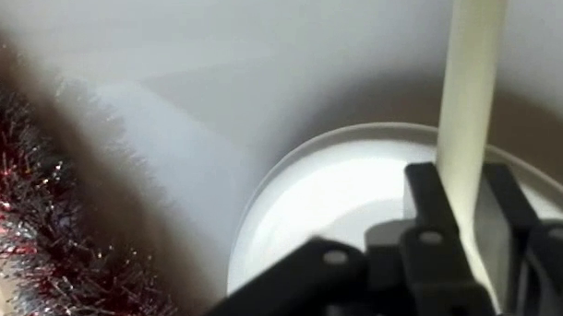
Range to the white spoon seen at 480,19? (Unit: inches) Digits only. 5.7
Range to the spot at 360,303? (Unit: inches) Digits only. 4.7
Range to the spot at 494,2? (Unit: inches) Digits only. 5.7
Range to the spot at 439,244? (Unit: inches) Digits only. 4.9
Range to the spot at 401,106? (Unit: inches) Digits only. 10.3
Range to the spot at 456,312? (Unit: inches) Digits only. 3.8
